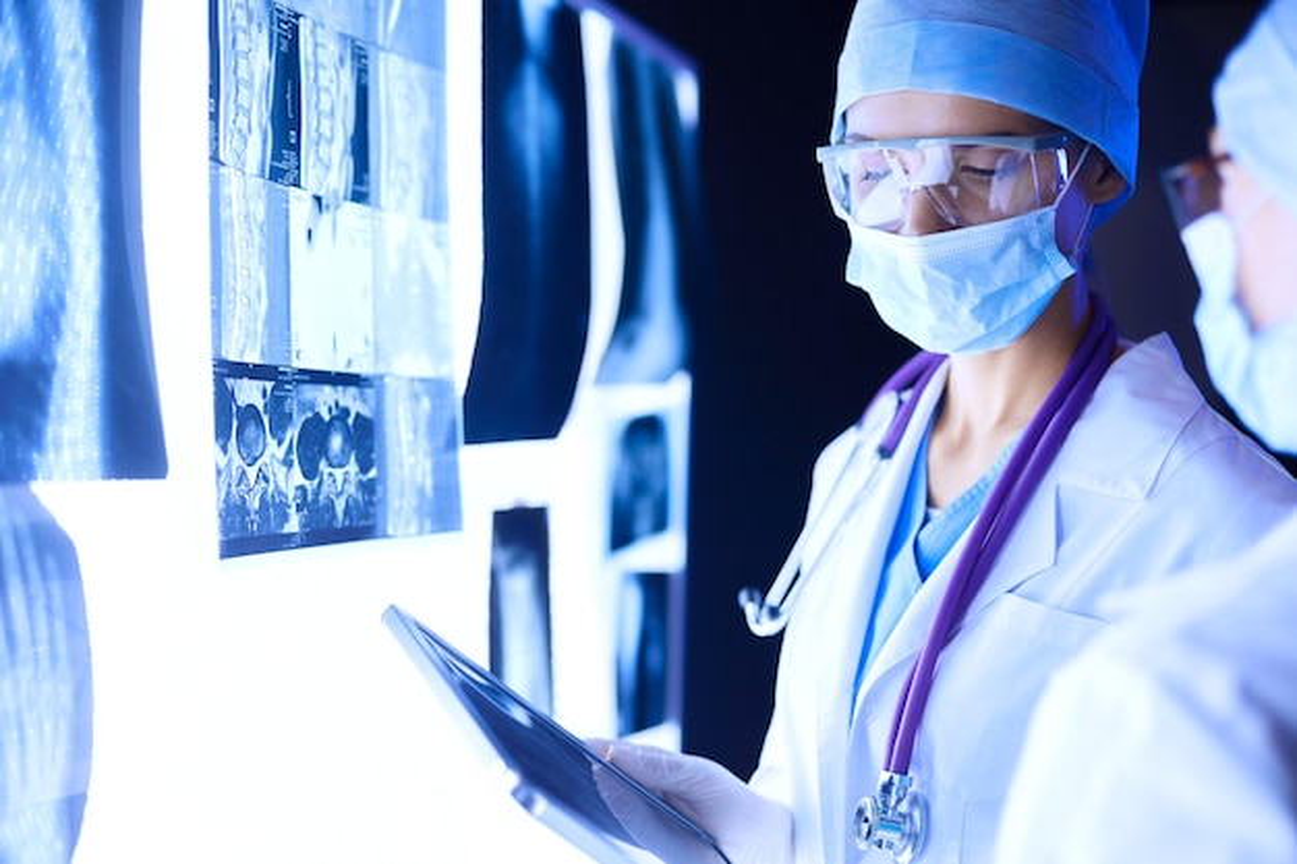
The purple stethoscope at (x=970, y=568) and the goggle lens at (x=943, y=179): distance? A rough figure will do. Best guess: 218 millimeters.
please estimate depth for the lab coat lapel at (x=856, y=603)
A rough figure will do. Close to 1165 millimeters.
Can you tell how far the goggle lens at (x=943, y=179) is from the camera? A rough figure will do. I'd estimate 1126 millimeters.
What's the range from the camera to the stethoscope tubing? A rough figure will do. It's roughly 1117 millimeters from the lens.
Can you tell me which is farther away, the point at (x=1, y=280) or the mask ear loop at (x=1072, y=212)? The mask ear loop at (x=1072, y=212), by depth.
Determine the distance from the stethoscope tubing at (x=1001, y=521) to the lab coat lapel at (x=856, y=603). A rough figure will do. It's about 103 millimeters.
